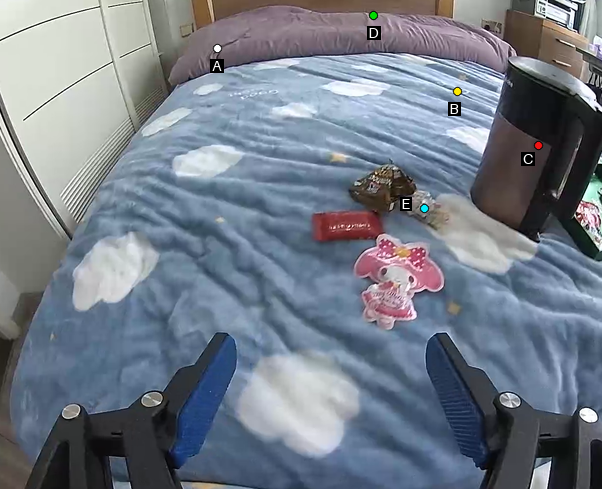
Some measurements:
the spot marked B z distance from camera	28.5 in
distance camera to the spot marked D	43.6 in
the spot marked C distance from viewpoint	10.5 in
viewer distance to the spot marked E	15.0 in
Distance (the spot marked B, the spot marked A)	37.8 in
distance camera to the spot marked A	42.3 in
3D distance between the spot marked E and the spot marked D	50.1 in
